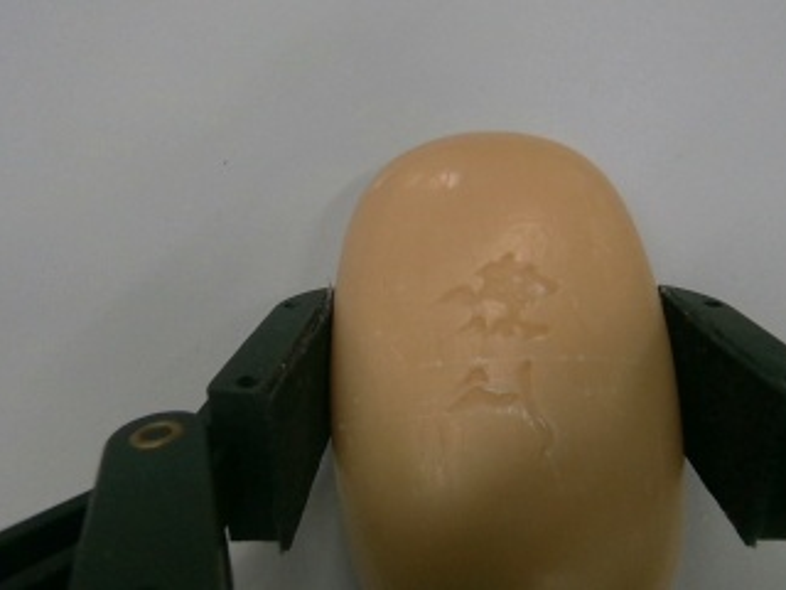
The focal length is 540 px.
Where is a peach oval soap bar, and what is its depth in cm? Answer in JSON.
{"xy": [507, 431], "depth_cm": 7.1}
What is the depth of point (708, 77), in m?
0.129
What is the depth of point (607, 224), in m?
0.086
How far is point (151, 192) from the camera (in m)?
0.120
